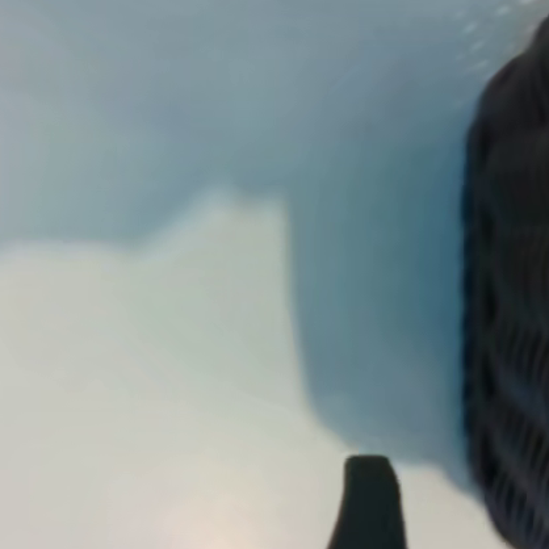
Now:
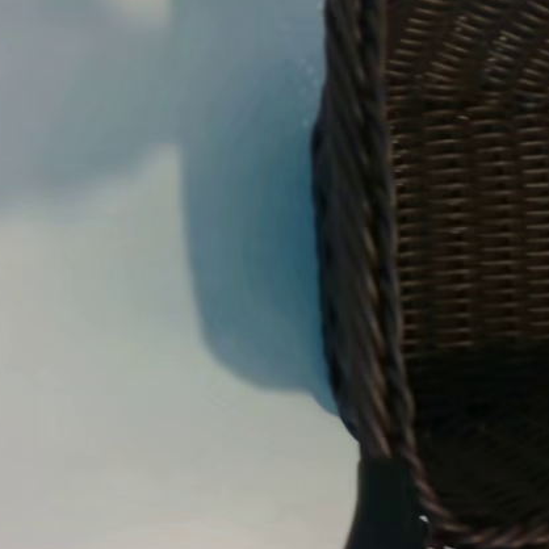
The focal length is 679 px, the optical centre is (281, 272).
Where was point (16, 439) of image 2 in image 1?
out of view
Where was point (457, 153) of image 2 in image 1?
out of view
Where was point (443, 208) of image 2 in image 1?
out of view
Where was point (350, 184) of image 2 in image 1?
moved
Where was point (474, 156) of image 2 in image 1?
out of view
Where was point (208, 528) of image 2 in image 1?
out of view
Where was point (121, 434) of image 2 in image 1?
out of view
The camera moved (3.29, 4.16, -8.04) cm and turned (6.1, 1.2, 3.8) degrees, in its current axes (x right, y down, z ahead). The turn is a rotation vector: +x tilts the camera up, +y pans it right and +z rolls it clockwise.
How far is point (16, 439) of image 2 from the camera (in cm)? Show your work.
Match in image 1: out of view, so can't triangulate
Estimated depth: about 18.6 cm
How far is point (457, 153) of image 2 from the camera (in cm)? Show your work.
Match in image 1: out of view, so can't triangulate
Estimated depth: about 21.3 cm
